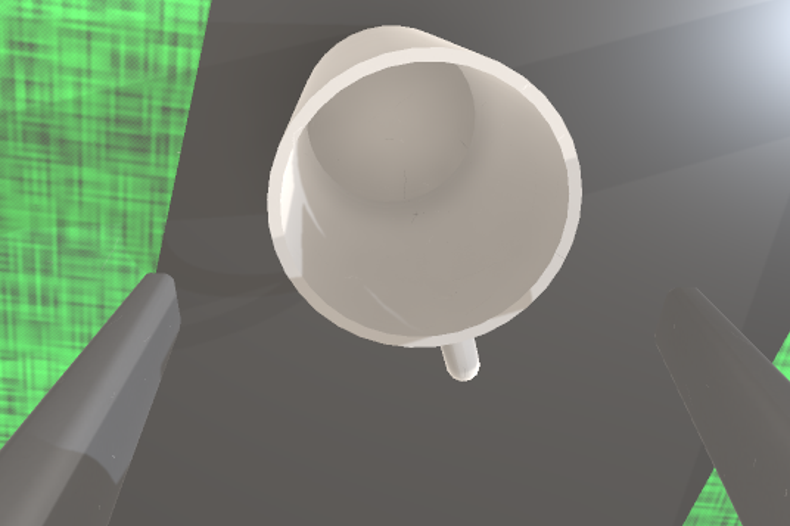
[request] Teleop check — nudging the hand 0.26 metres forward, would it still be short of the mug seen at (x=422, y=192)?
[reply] No
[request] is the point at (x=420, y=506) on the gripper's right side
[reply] Yes
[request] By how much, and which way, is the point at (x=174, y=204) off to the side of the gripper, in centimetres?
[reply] 9.3 centimetres to the left
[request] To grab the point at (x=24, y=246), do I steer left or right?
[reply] Left
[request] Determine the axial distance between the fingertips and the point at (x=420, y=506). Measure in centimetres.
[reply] 9.2 centimetres
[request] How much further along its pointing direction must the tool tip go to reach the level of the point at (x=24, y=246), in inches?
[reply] 4.5 inches
